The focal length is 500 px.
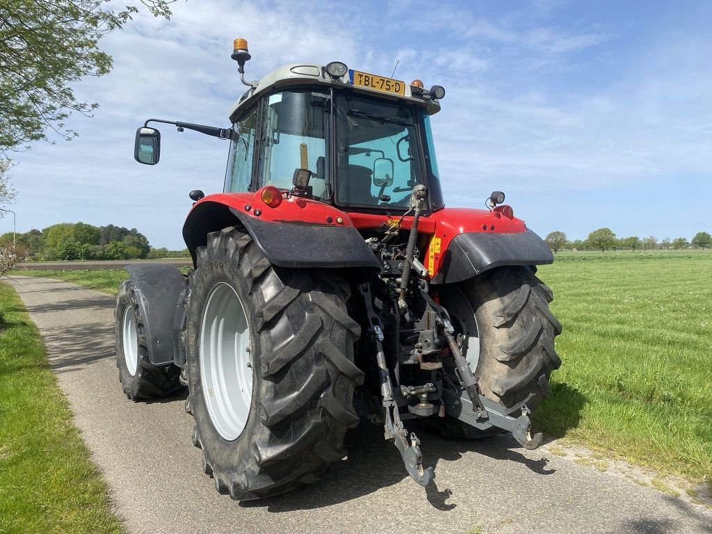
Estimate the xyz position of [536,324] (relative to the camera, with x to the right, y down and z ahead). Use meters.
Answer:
(1.12, 0.36, 3.09)

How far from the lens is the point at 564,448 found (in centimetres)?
341

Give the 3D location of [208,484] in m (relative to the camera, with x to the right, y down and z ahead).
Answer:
(-0.89, 1.32, 3.02)

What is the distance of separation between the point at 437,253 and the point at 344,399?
4.27 feet

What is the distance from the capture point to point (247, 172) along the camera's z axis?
395 centimetres

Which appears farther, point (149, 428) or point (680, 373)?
point (680, 373)

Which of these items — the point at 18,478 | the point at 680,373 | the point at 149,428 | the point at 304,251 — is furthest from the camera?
the point at 680,373

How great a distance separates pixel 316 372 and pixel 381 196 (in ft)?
5.07

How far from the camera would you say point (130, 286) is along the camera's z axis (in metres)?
4.78

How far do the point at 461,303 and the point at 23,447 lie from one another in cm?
328

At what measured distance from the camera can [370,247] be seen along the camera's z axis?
9.40 ft

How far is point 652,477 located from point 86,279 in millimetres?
26569

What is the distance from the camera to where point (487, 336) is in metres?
3.15

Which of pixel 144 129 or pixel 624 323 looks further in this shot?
pixel 624 323

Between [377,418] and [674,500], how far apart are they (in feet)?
5.33

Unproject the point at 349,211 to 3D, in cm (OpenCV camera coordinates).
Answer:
(-4, -37, 333)

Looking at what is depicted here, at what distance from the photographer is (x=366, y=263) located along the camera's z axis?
258cm

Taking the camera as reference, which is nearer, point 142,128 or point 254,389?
point 254,389

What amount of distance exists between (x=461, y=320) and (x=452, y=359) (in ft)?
0.87

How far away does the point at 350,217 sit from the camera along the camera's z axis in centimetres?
318

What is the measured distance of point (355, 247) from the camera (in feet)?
8.63

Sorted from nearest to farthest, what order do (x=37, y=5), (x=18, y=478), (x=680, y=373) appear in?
(x=18, y=478) < (x=680, y=373) < (x=37, y=5)

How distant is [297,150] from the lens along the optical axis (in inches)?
131
